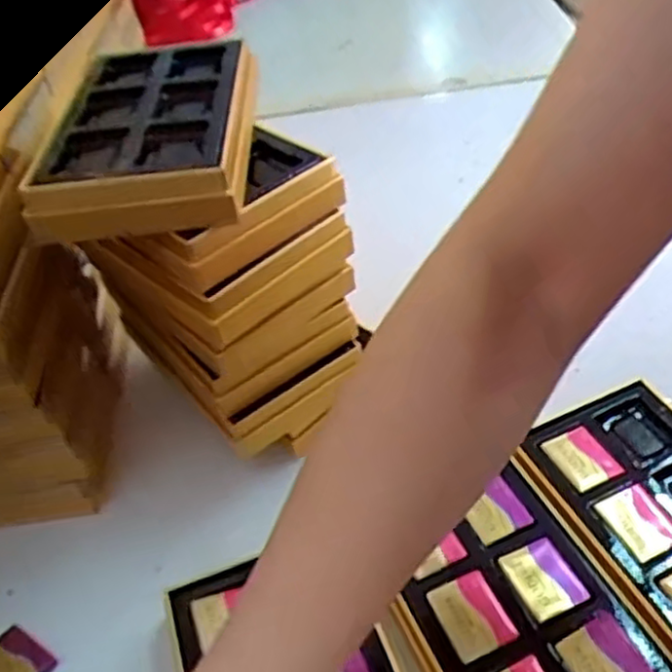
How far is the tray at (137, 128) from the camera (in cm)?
38.9
